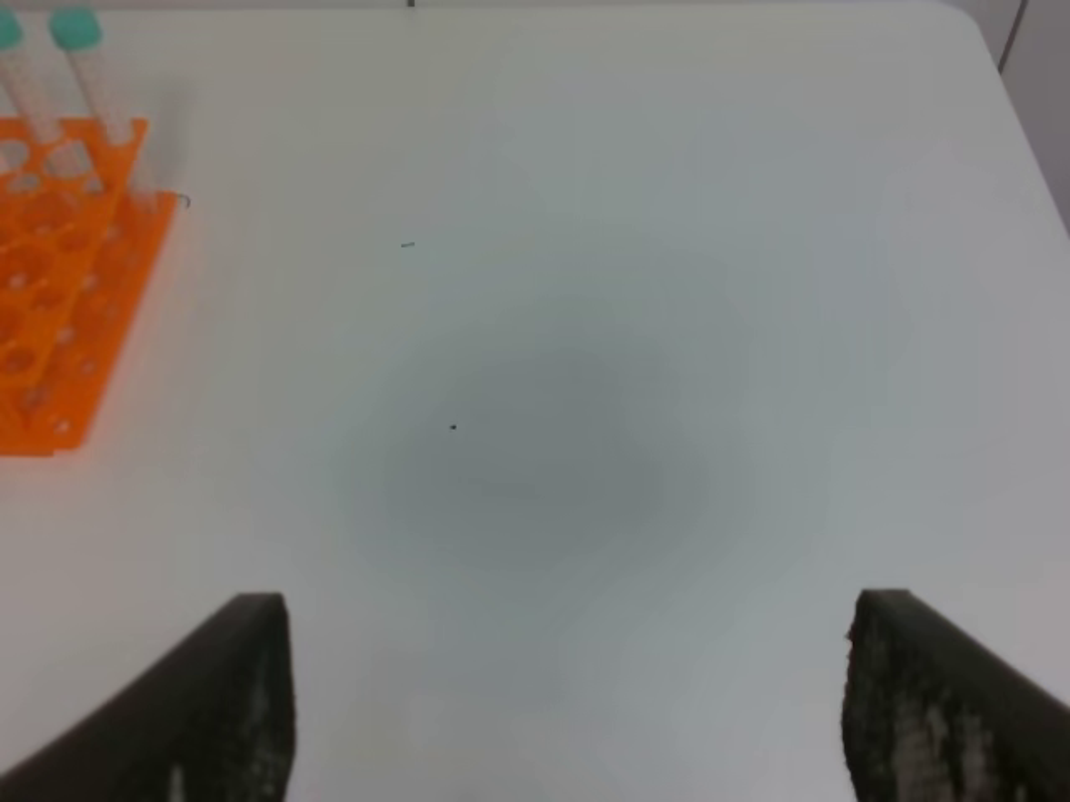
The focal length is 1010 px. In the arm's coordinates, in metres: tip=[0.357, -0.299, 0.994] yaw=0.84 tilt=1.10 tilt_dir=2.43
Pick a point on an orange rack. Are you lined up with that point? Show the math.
Orange rack: pixel (79, 246)
Spot straight below the gripper: below the image
Offset right in the image ≈ -0.209 m
Offset up in the image ≈ 0.307 m
Image right, in the arm's axes = (cos(yaw), sin(yaw)) = (cos(0.84), sin(0.84)) = (0.667, 0.745)
Image up, in the arm's axes = (-sin(yaw), cos(yaw)) = (-0.745, 0.667)
Move = offset right × image right + offset up × image up = -0.209 × (0.667, 0.745) + 0.307 × (-0.745, 0.667) = (-0.368, 0.049) m
New position = tip + move = (0.357, -0.299) + (-0.368, 0.049) = (-0.011, -0.250) m
Length of the move = √((-0.368)² + 0.049²) = 0.371 m
Lined up (within 0.02 m)? 0.371 ≥ 0.02, so no
